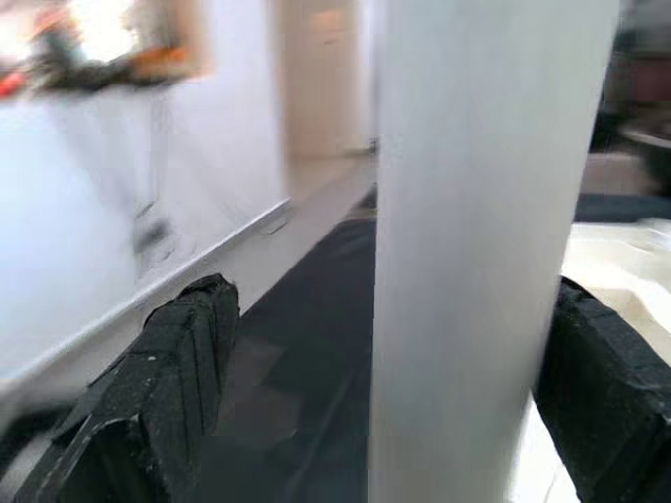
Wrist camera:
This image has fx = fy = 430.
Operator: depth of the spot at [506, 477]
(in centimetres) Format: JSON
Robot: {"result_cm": 7.4}
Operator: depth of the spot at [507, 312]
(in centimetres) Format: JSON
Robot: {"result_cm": 6.2}
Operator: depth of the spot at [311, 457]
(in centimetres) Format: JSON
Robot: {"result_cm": 30.3}
